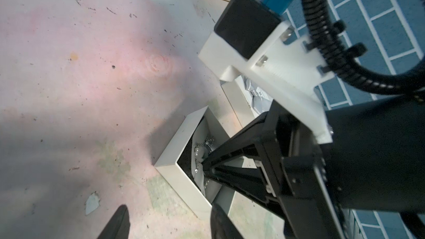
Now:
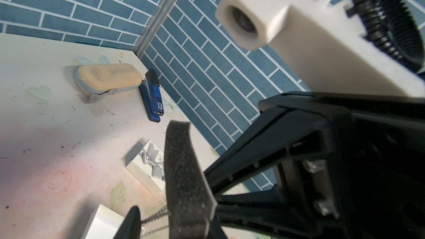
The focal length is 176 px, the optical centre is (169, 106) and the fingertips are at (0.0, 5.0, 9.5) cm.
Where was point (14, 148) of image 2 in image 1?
[121, 6]
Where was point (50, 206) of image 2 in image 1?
[151, 87]
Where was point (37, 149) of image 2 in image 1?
[142, 19]
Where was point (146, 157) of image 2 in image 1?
[249, 83]
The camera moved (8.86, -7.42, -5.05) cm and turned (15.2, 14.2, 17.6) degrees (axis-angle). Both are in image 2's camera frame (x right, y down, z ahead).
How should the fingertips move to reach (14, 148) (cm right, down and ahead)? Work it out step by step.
In image 1: (121, 6)
Lens distortion: small, but non-square pixels can throw off triangulation
Depth ≈ 23.3 cm
Right of the camera ≈ -20.5 cm
Down from the camera ≈ 5.0 cm
From the fingertips = (right, down, depth) - fingertips = (-20.5, 5.0, 23.3) - (0.0, 5.0, 9.5) = (-20.5, 0.0, 13.8) cm
Between the fingers? no
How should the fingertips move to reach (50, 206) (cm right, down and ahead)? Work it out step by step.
In image 1: (151, 87)
Lens distortion: small, but non-square pixels can throw off triangulation
Depth ≈ 21.9 cm
Right of the camera ≈ -14.8 cm
Down from the camera ≈ 11.5 cm
From the fingertips = (right, down, depth) - fingertips = (-14.8, 11.5, 21.9) - (0.0, 5.0, 9.5) = (-14.8, 6.5, 12.4) cm
Between the fingers? no
